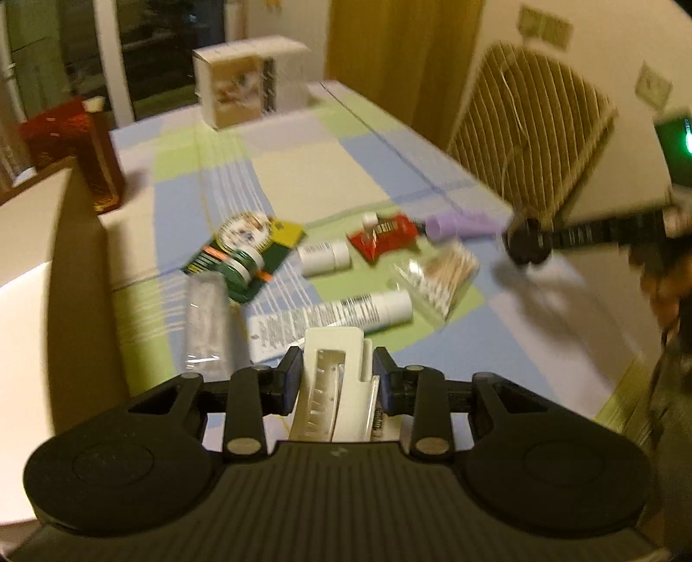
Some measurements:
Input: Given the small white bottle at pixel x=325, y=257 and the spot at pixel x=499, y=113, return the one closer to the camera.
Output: The small white bottle at pixel x=325, y=257.
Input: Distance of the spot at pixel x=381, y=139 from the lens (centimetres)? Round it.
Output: 49 cm.
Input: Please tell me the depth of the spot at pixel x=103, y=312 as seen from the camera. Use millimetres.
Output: 226 mm.
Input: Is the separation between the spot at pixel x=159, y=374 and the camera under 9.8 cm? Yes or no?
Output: No.
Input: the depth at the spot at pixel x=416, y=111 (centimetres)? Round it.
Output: 85 cm.
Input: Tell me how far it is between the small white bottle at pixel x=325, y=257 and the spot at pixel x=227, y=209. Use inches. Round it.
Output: 6 in.
